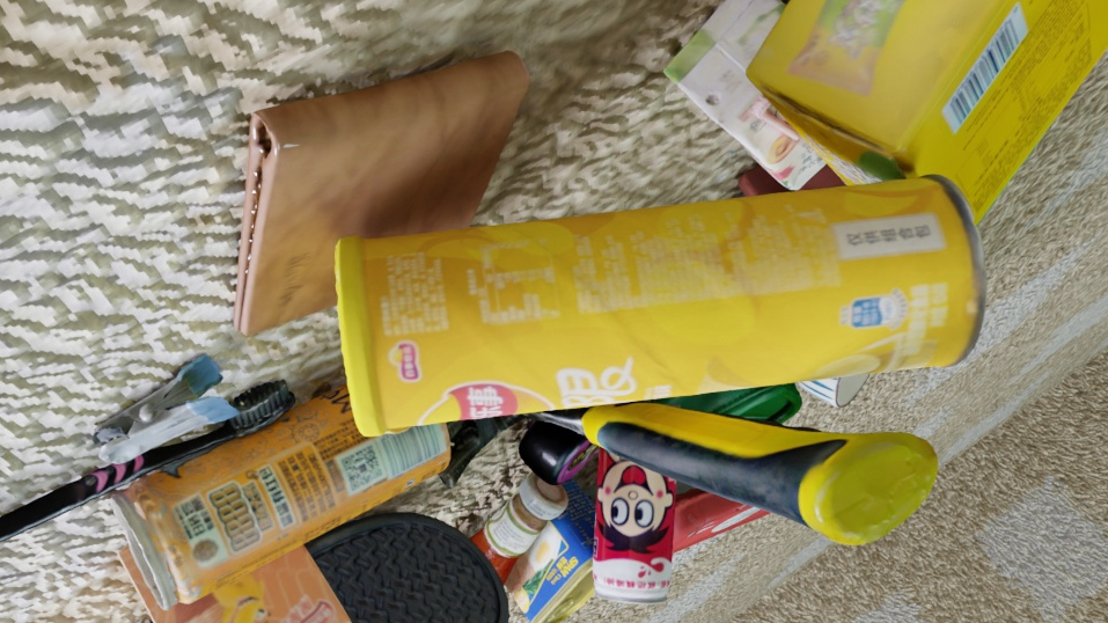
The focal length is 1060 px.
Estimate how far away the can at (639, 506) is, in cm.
72.0
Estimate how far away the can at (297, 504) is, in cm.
48.0
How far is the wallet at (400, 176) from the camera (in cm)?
39.1
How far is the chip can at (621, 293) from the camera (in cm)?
37.6
